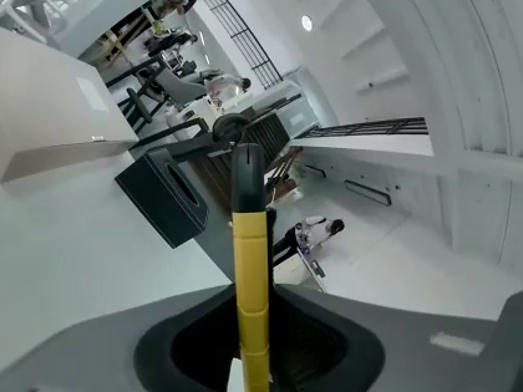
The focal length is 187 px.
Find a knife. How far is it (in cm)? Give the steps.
Location: (249, 291)
Edge pixels: (234, 282), (268, 281)
Size in the image = sqrt((268 - 234)^2 + (282 - 281)^2) = 34 px
Physical size: about 1.4 cm
Depth = focal length * physical size / size in the image = 187 * 1.4 / 34 = 7.7 cm
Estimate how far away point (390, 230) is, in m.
2.52
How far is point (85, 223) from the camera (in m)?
0.22
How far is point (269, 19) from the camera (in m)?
4.50
